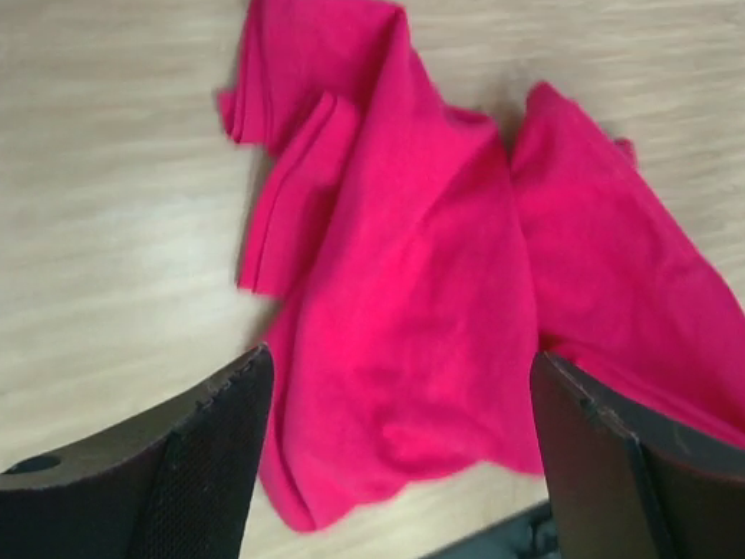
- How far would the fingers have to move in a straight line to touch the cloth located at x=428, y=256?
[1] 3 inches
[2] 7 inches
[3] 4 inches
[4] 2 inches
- 2
